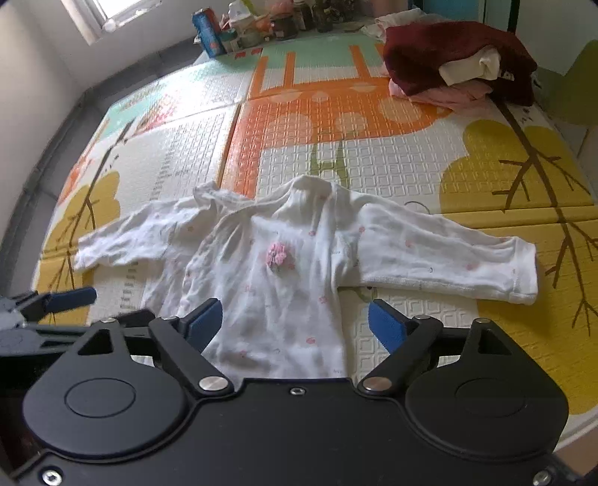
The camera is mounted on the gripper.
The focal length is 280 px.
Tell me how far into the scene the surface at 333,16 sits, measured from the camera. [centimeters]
60.7 centimeters

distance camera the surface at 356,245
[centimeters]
29.1 centimeters

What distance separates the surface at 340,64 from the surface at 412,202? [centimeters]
37.8 centimeters

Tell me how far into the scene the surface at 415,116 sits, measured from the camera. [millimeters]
373 millimeters

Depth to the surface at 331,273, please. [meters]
0.270 meters

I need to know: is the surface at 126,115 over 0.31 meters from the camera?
Yes

